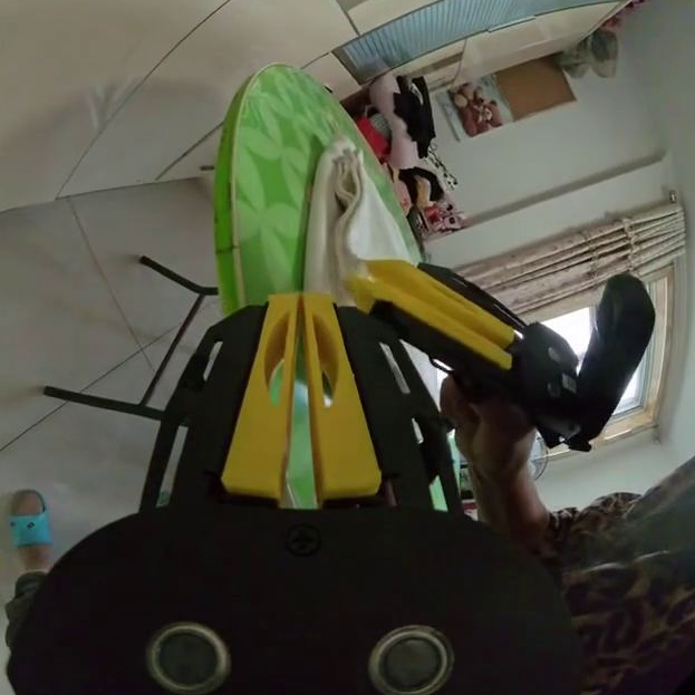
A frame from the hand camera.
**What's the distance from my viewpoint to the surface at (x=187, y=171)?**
105.6 cm

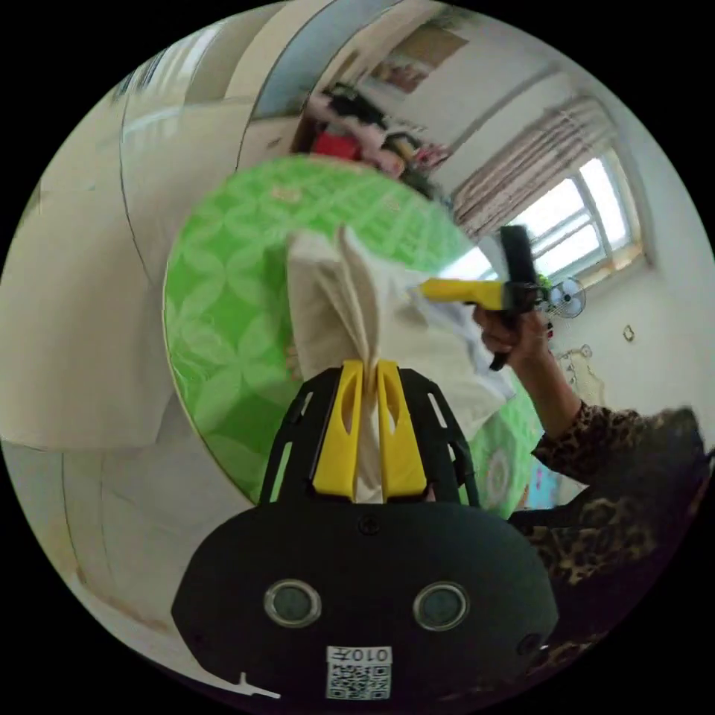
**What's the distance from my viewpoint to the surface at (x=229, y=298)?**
18.4 cm

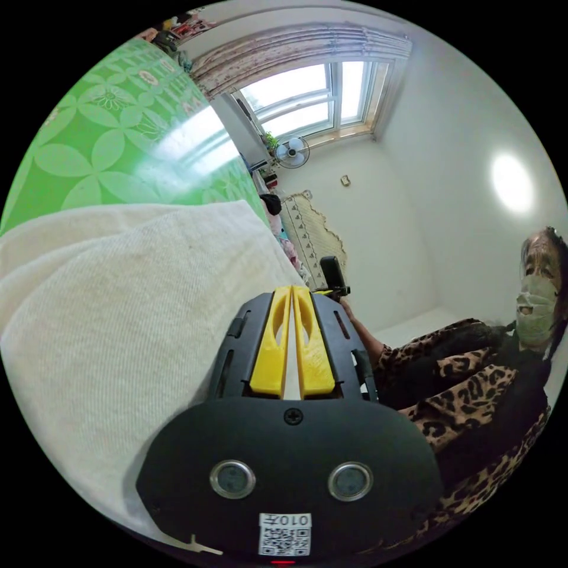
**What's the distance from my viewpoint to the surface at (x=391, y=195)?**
237.5 cm

